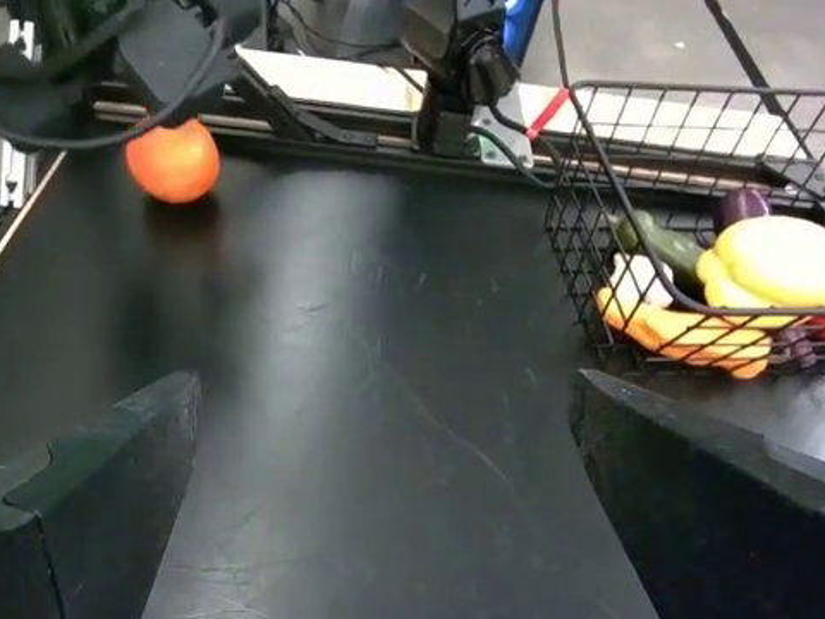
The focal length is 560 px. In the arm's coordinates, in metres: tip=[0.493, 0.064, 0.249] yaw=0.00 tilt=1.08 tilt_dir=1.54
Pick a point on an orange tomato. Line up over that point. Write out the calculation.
Orange tomato: pixel (174, 153)
Spot straight below the gripper: below the image
Offset right in the image ~ -0.139 m
Offset up in the image ~ 0.323 m
Image right, in the arm's axes = (cos(yaw), sin(yaw)) = (cos(0.00), sin(0.00)) = (1.000, 0.000)
Image up, in the arm's axes = (-sin(yaw), cos(yaw)) = (0.000, 1.000)
Move = offset right * image right + offset up * image up = -0.139 * (1.000, 0.000) + 0.323 * (0.000, 1.000) = (-0.139, 0.323) m
Goal = tip + move = (0.493, 0.064) + (-0.139, 0.323) = (0.354, 0.387) m
Length of the move = sqrt((-0.139)**2 + 0.323**2) = 0.352 m
Already lined up (within 0.02 m)? 0.352 >= 0.02, so no
